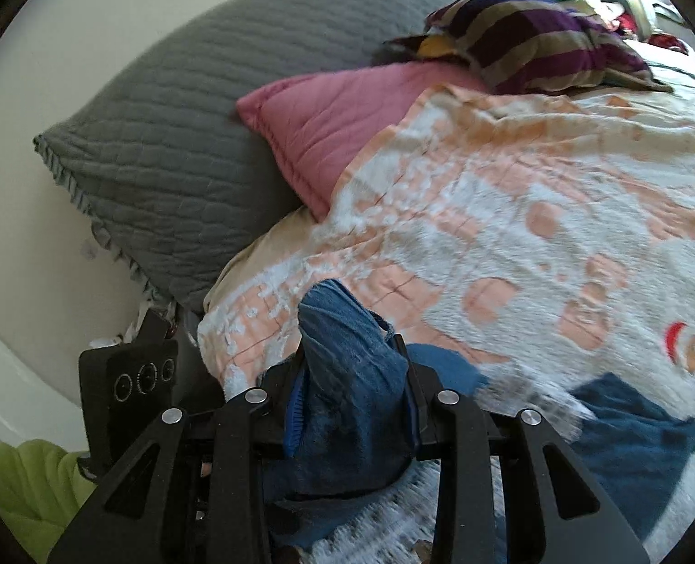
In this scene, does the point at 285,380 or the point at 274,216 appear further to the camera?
the point at 274,216

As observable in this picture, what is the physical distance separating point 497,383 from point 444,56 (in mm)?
675

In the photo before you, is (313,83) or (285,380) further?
(313,83)

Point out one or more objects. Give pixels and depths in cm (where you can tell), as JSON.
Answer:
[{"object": "grey pillow", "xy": [175, 136], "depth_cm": 43.4}, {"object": "striped pillow", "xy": [540, 45]}, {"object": "pink pillow", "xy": [339, 122], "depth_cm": 44.2}]

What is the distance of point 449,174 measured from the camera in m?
0.39

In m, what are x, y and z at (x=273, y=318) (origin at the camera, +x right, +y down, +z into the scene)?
(-0.098, 0.049, 0.363)

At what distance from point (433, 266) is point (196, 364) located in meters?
0.46

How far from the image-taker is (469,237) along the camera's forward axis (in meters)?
0.29

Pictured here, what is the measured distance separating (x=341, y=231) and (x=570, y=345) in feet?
1.07

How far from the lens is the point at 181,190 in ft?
1.55

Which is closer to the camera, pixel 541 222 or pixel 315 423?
pixel 315 423

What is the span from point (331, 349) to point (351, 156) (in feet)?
1.31

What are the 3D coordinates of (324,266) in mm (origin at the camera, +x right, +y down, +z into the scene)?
(-32, -22, 388)

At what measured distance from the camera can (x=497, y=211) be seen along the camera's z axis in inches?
11.61

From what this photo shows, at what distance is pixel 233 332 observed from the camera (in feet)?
1.17

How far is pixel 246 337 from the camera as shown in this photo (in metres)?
0.35

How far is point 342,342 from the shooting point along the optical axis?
0.09 meters

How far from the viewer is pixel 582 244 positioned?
0.672 feet
